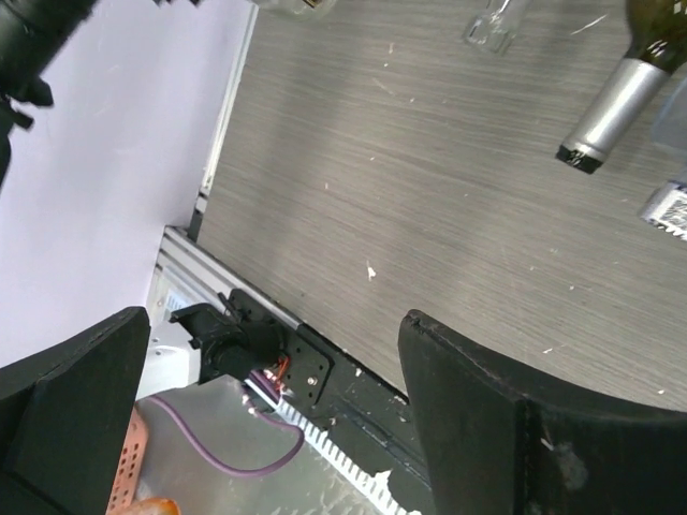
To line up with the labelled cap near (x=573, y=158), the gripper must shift right.
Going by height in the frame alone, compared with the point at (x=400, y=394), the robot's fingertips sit higher.
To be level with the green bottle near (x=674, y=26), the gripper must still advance 19.0 cm.
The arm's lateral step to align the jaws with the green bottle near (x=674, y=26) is 23.0 cm right.
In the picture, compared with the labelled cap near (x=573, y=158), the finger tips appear lower.
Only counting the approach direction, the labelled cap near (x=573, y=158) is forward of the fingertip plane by 16.6 cm.
